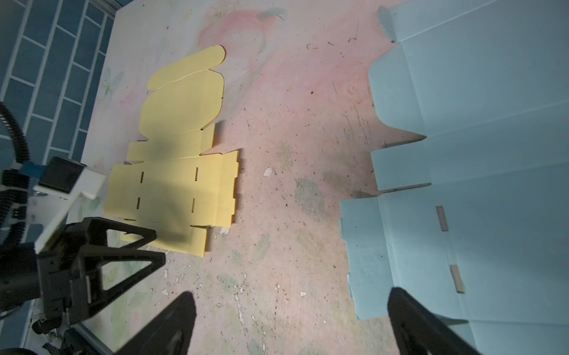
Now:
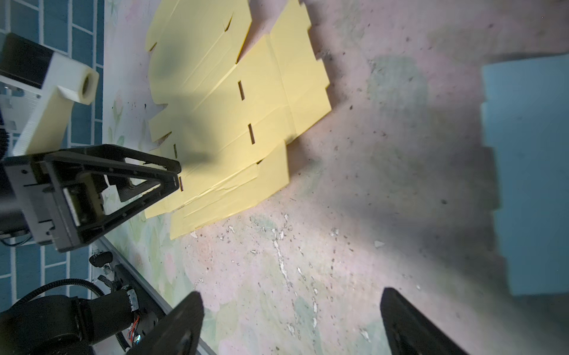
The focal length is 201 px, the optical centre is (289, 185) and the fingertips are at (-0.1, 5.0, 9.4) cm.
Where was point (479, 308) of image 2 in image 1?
[353, 331]
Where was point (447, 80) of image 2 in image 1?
[332, 199]
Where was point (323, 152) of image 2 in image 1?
[270, 231]
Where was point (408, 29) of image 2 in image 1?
[314, 167]
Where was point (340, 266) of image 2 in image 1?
[280, 312]
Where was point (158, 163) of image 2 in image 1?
[137, 233]
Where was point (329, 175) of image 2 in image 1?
[274, 246]
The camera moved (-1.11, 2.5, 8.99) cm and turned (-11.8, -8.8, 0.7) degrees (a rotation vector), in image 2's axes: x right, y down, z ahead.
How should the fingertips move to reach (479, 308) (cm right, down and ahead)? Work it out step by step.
Same point in image 1: (353, 331)
Lens distortion: small
Without the rotation = (353, 331) rotated by (11.8, 8.8, -0.7) degrees = (381, 281)
Parallax in x = 381 - 479 = -98 px
Pixels from centre = 381 - 289 = 92 px
Depth = (focal length * move right - pixels from centre * move ahead) / parallax = (201 * (-1.11) - 92 * 8.99) / (-98) = (-223.11 - 827.08) / (-98) = -1050.19 / (-98) = 10.7 cm
Right of the camera: about 10.2 cm
Down from the camera: about 6.1 cm
From the fingertips = (right, down, depth) - fingertips = (10.2, 6.1, 10.7) - (-0.1, 5.0, 9.4) = (10.3, 1.1, 1.3) cm
Between the fingers? no
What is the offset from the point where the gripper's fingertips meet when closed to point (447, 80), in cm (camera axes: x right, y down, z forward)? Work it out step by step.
Same point in image 1: (332, 199)
Lens distortion: small
Without the rotation = (332, 199) rotated by (11.8, 8.8, -0.7) degrees = (366, 156)
Parallax in x = 366 - 447 = -81 px
Pixels from centre = 366 - 289 = 77 px
Depth = (focal length * move right - pixels from centre * move ahead) / parallax = (201 * (-1.11) - 77 * 8.99) / (-81) = (-223.11 - 692.23) / (-81) = -915.34 / (-81) = 11.3 cm
Right of the camera: about 8.9 cm
Down from the camera: about -5.6 cm
From the fingertips = (right, down, depth) - fingertips = (8.9, -5.6, 11.3) - (-0.1, 5.0, 9.4) = (9.0, -10.6, 1.9) cm
Between the fingers? no
